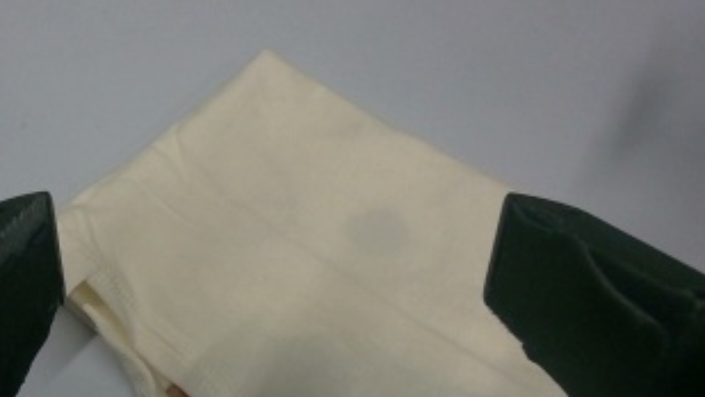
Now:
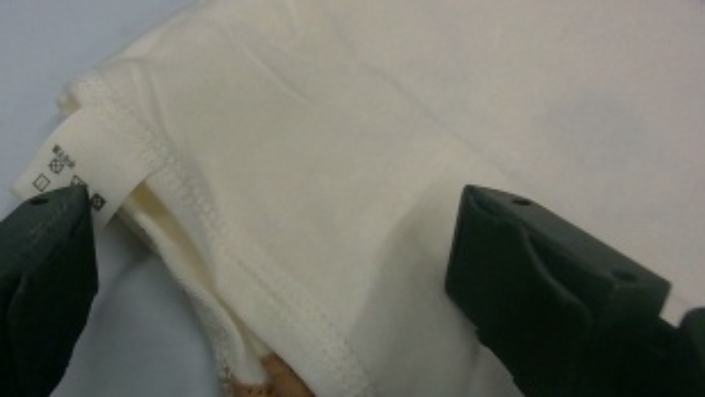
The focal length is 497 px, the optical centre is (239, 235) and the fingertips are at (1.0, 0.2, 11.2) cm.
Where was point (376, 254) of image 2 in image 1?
[239, 316]
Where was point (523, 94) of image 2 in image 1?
[332, 211]
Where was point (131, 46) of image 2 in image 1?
[76, 198]
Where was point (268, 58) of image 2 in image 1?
[165, 199]
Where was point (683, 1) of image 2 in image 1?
[424, 149]
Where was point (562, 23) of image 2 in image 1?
[354, 166]
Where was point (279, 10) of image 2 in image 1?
[172, 169]
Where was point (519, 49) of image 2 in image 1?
[328, 183]
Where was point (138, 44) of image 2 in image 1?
[80, 196]
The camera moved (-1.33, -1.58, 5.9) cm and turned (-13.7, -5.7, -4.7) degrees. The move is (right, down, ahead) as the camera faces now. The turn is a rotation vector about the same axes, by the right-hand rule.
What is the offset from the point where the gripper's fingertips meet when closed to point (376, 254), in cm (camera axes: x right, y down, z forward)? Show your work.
Match in image 1: (239, 316)
Lens distortion: small
Without the rotation = (239, 316) rotated by (13.7, 5.7, 4.7) degrees = (287, 198)
Parallax in x = 287 − 376 = -89 px
Pixels from centre = 287 − 239 = 48 px
Depth = (focal length × move right − pixels from centre × move ahead) ÷ parallax = (497 × (-1.33) − 48 × 5.9) ÷ (-89) = (-661.01 − 283.2) ÷ (-89) = -944.21 ÷ (-89) = 10.6 cm
Right of the camera = (x − centre x) × depth ÷ focal length = (376 − 239) × 10.6 ÷ 497 = 2.9 cm
Down from the camera = (y − centre y) × depth ÷ focal length = (254 − 235) × 10.6 ÷ 497 = 0.4 cm
Offset = (right, down, depth) − fingertips = (2.9, 0.4, 10.6) − (1.0, 0.2, 11.2) = (1.9, 0.2, -0.6) cm
Is that point where the fingertips would close? yes
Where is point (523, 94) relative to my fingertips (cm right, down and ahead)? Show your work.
Match in image 1: (332, 211)
Lens distortion: small
Without the rotation = (332, 211) rotated by (13.7, 5.7, 4.7) degrees = (396, 97)
Parallax in x = 396 − 523 = -127 px
Pixels from centre = 396 − 239 = 157 px
Depth = (focal length × move right − pixels from centre × move ahead) ÷ parallax = (497 × (-1.33) − 157 × 5.9) ÷ (-127) = (-661.01 − 926.3) ÷ (-127) = -1587.31 ÷ (-127) = 12.5 cm
Right of the camera = (x − centre x) × depth ÷ focal length = (523 − 239) × 12.5 ÷ 497 = 7.1 cm
Down from the camera = (y − centre y) × depth ÷ focal length = (94 − 235) × 12.5 ÷ 497 = -3.5 cm
Offset = (right, down, depth) − fingertips = (7.1, -3.5, 12.5) − (1.0, 0.2, 11.2) = (6.1, -3.7, 1.3) cm
Is that point where the fingertips would close? no
